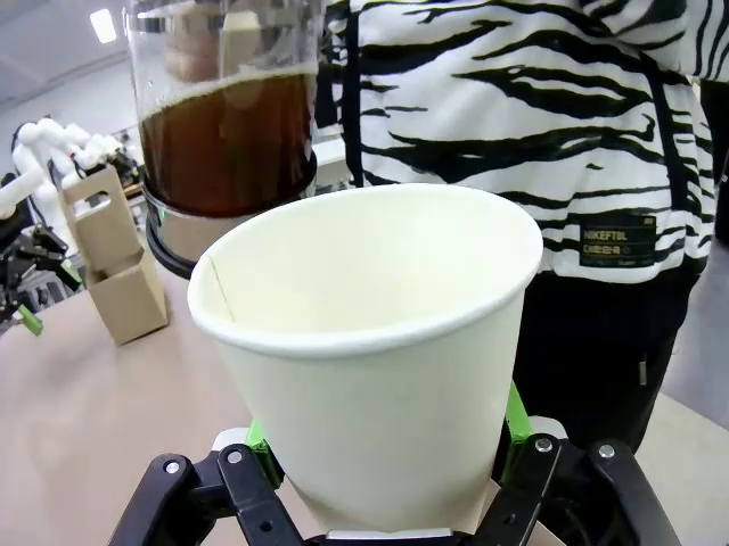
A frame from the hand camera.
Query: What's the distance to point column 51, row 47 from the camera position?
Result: around 298.5 cm
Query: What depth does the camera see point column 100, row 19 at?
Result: around 294.2 cm
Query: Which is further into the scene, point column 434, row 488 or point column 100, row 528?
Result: point column 100, row 528
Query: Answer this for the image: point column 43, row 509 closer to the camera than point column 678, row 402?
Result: yes
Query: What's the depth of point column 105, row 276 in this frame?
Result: around 55.0 cm
